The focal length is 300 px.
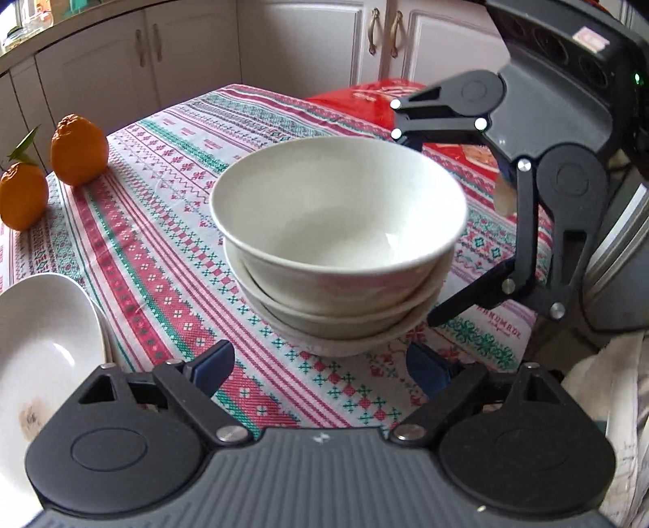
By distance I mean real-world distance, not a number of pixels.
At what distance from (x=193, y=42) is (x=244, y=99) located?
27.77 inches

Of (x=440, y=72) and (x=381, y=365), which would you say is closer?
(x=381, y=365)

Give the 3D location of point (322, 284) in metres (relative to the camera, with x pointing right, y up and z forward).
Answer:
(0.000, -0.004, 0.101)

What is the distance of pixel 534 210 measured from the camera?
0.383ft

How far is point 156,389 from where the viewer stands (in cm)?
8.8

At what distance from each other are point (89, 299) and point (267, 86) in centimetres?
112.3

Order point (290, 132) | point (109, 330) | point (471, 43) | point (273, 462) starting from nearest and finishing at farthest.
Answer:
point (273, 462)
point (109, 330)
point (290, 132)
point (471, 43)

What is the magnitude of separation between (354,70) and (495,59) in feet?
1.341

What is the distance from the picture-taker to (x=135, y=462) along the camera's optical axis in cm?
4.0

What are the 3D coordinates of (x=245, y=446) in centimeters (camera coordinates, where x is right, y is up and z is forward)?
(-1.5, -3.5, 5.2)

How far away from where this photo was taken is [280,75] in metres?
0.919

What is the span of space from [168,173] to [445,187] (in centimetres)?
28.6

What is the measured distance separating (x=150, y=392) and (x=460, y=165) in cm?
36.2

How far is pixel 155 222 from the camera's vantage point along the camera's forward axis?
0.782 feet

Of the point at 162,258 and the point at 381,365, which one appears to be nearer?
the point at 381,365

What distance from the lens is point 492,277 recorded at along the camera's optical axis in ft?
0.416

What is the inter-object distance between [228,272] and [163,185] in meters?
0.150

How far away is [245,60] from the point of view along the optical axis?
3.130 feet

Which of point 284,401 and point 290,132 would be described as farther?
point 290,132

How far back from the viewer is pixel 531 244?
0.377 feet

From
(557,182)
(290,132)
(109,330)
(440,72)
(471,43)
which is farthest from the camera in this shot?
(440,72)

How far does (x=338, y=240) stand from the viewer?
17.0cm

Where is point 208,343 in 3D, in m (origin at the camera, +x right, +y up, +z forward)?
(-0.070, -0.043, 0.175)
